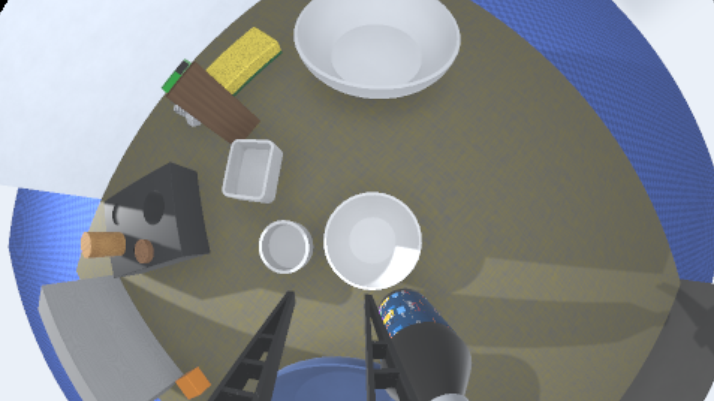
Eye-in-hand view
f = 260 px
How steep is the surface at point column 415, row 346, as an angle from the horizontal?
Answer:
About 64 degrees.
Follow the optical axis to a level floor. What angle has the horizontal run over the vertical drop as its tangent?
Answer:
About 8 degrees.
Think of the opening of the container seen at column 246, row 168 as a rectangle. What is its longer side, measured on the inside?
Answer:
About 66 mm.
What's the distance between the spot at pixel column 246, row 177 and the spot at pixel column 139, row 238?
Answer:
About 175 mm.
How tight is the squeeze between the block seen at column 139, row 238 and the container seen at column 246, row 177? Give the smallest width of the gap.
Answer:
About 59 mm.
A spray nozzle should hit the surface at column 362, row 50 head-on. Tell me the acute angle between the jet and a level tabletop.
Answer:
About 90 degrees.
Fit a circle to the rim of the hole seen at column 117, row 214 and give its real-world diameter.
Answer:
About 33 mm.
